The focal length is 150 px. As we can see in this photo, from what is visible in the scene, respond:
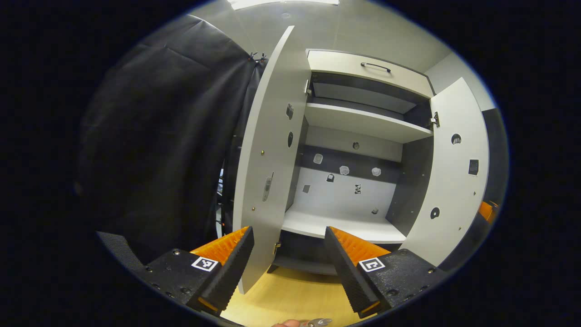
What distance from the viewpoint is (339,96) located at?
584 mm

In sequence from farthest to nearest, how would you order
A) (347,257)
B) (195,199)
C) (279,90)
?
1. (195,199)
2. (279,90)
3. (347,257)

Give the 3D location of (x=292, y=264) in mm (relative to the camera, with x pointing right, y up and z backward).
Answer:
(8, -408, -417)

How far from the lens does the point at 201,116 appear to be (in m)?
0.53

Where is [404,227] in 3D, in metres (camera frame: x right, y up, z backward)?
(0.433, -0.263, -0.377)

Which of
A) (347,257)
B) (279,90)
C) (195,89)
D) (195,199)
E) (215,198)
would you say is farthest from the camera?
(215,198)

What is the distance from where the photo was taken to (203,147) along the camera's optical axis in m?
0.59

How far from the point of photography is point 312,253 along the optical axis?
49.9cm

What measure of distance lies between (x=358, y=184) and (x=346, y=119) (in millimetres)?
343

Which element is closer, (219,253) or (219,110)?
(219,253)

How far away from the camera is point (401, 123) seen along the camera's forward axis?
356 mm

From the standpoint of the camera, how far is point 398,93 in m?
0.37

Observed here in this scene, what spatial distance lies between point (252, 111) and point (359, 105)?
0.63 meters

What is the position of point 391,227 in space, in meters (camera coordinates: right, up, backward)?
(0.429, -0.295, -0.450)

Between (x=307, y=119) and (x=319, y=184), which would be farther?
(x=319, y=184)

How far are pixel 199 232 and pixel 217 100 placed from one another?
813 millimetres

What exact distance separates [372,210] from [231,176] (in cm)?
79.2

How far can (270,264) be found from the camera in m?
0.39

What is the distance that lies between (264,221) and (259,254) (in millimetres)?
101

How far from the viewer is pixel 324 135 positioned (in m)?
0.66

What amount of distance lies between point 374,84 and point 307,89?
0.836 feet

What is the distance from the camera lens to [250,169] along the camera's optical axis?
0.19m
